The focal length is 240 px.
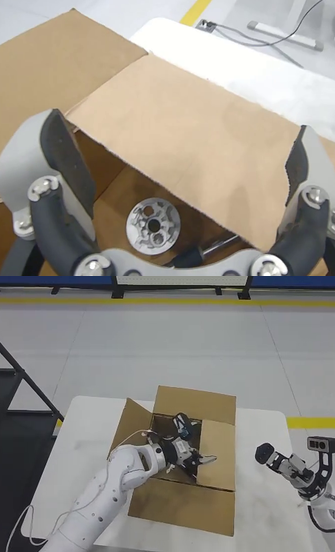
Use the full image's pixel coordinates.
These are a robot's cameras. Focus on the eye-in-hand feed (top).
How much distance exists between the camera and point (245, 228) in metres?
0.17

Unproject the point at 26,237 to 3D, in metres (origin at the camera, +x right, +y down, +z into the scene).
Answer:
(-0.047, 0.033, 0.084)

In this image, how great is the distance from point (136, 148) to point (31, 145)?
12.0 centimetres

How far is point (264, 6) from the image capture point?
1.64m

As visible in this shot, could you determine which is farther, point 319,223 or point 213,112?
point 213,112

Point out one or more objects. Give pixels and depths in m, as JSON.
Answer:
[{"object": "round metal disc", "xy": [154, 223], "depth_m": 0.313}]

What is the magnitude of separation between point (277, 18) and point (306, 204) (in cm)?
185.3

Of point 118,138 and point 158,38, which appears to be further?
point 158,38

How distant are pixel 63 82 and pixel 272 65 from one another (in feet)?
1.38

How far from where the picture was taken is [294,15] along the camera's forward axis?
4.264 ft

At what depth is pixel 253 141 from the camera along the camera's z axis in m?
0.22

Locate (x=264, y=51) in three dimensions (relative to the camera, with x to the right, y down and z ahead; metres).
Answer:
(0.598, -0.533, 1.384)

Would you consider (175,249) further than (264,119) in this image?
Yes

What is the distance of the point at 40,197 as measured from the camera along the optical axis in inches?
3.27

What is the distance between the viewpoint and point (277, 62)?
19.12 inches

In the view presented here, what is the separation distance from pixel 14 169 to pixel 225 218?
14.1cm

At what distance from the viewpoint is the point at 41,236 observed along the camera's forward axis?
7.8cm

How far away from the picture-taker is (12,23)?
159.0 centimetres
